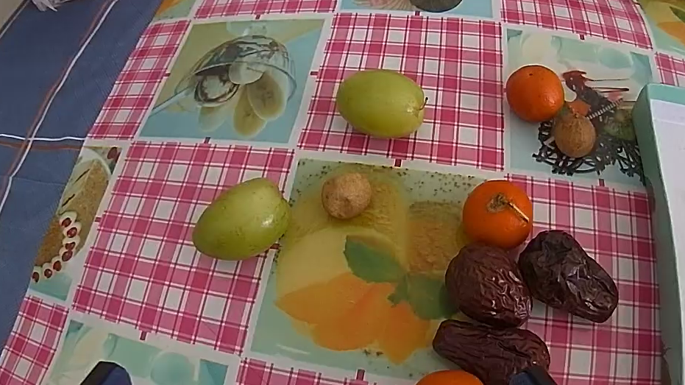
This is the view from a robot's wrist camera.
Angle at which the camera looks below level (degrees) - 61°
